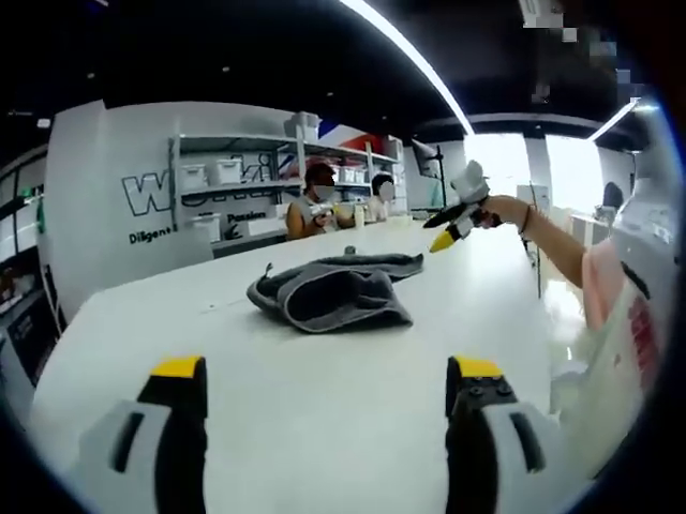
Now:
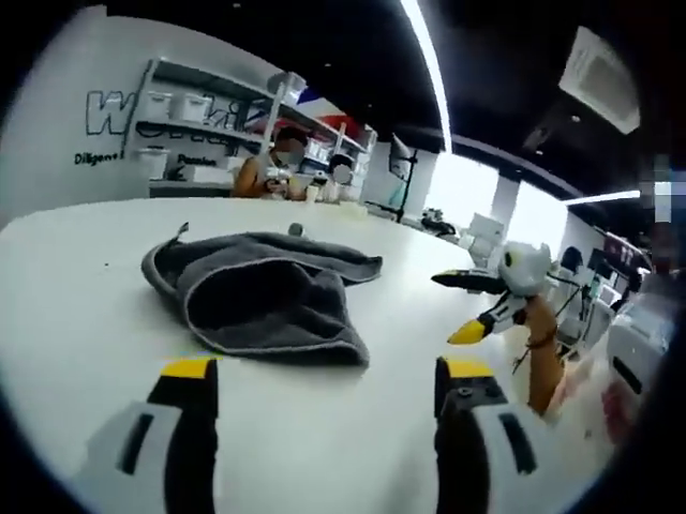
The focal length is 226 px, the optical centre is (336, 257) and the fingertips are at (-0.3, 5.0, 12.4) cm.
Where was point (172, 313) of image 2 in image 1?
[274, 319]
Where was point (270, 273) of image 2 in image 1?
[338, 278]
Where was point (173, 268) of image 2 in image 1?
[269, 292]
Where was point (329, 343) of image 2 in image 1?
[381, 310]
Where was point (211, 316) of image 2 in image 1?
[304, 312]
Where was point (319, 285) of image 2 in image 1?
[370, 280]
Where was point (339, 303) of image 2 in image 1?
[385, 288]
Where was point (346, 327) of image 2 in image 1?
[391, 301]
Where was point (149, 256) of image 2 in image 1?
[251, 288]
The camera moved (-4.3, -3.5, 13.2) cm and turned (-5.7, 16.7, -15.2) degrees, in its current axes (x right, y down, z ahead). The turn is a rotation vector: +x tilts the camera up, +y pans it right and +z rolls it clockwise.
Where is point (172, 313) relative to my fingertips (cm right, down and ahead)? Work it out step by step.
Match in image 1: (274, 319)
Lens distortion: too large to triangulate
Depth by eye ≈ 20.6 cm
Right of the camera ≈ -19.2 cm
Down from the camera ≈ 6.5 cm
From the fingertips = (right, down, depth) - fingertips = (-19.2, 6.5, 20.6) - (-0.3, 5.0, 12.4) = (-18.9, 1.5, 8.2) cm
If I closed now, would that point be between the fingertips? no
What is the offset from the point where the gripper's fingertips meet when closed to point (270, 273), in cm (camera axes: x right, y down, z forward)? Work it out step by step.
Match in image 1: (338, 278)
Lens distortion: small
With the camera's turn undone = (338, 278) rotated by (5.7, -16.7, 15.2) degrees = (268, 247)
Shift in y = 247 - 273 = -26 px
Pixels from centre = 247 - 257 = -10 px
Depth = (focal length * move down - pixels from centre * move ahead) / shift = (226 * (-3.5) - (-10) * 13.2) / (-26) = (-791 - (-132)) / (-26) = -659 / (-26) = 25.3 cm
Right of the camera ≈ -7.6 cm
Down from the camera ≈ 1.9 cm
From the fingertips = (right, down, depth) - fingertips = (-7.6, 1.9, 25.3) - (-0.3, 5.0, 12.4) = (-7.3, -3.1, 12.9) cm
If I closed now, would that point be between the fingertips? no
